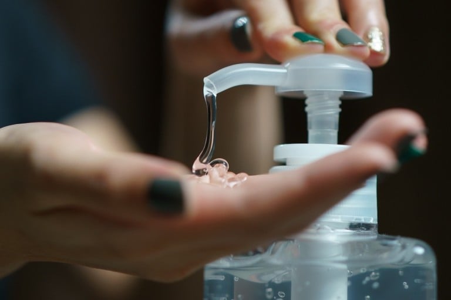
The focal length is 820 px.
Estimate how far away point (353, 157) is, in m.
0.183
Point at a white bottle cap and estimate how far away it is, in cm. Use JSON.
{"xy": [348, 205], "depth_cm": 26.4}
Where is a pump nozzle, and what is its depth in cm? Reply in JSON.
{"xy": [305, 84], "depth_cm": 26.7}
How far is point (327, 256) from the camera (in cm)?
25.8
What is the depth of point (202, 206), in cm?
18.8
